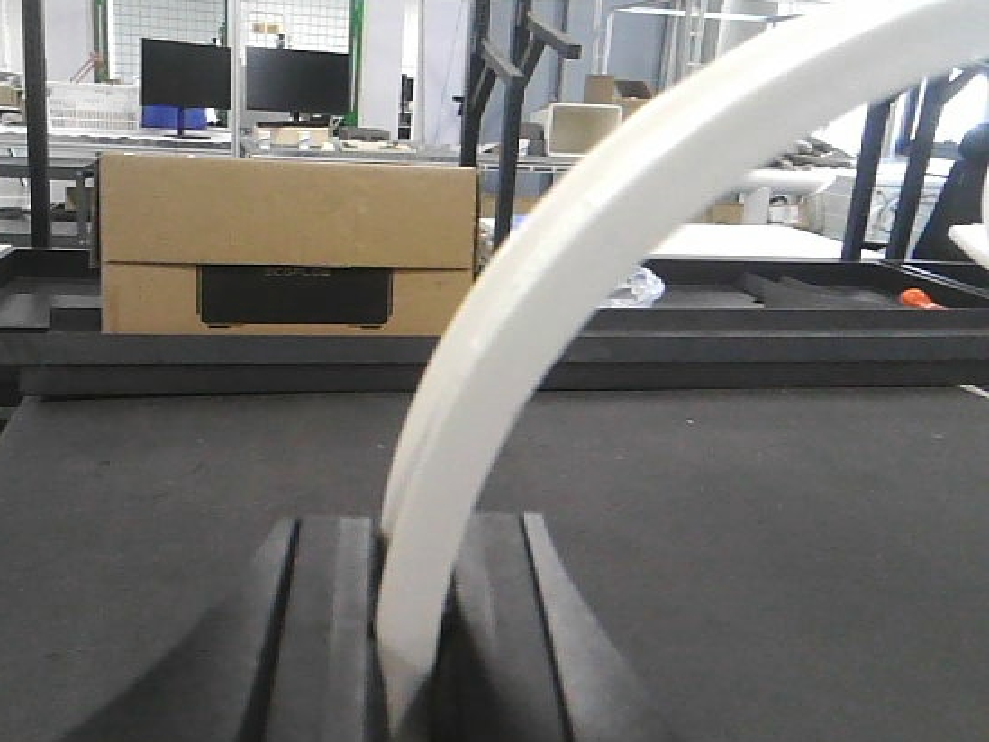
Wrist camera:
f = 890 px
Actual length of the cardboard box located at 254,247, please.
roughly 44.1cm

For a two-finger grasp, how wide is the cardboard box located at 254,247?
roughly 20.7cm

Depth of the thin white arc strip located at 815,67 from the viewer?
roughly 7.8cm

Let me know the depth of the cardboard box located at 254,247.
roughly 105.7cm

